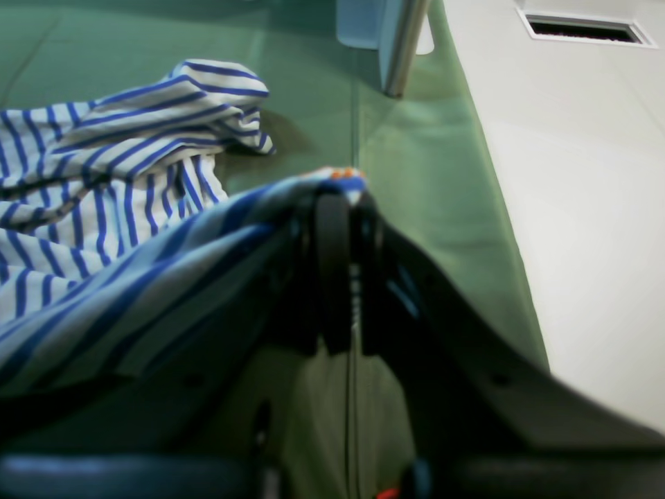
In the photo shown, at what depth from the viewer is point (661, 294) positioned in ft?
1.14

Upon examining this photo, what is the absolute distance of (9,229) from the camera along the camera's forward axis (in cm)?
33.1

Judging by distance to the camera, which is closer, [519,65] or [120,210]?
[120,210]

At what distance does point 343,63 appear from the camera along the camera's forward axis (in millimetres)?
502

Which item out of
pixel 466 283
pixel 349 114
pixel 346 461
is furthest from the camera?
pixel 349 114

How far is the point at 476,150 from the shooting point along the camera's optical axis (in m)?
0.42

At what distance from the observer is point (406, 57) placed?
0.43m

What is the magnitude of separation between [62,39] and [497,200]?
550 millimetres

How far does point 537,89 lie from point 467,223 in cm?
29.3

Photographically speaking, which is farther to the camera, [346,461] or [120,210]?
[120,210]

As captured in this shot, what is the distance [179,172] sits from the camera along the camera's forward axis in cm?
37.0

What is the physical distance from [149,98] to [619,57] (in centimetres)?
70.1

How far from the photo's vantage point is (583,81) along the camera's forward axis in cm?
54.3

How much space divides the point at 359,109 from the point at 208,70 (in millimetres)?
171

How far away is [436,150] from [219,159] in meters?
0.23

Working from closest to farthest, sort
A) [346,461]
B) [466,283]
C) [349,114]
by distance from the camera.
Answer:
[346,461], [466,283], [349,114]

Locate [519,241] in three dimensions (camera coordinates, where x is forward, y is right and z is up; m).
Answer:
(0.365, 0.184, 0.008)

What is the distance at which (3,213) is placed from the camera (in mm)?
331

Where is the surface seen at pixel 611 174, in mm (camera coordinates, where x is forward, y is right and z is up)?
(436, 333, 90)

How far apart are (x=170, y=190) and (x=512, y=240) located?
1.075 feet

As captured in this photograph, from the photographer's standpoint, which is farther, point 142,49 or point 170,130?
point 142,49

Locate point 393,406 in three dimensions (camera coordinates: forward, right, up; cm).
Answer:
(28.0, 4.6, -11.7)

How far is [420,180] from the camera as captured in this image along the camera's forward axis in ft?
1.30
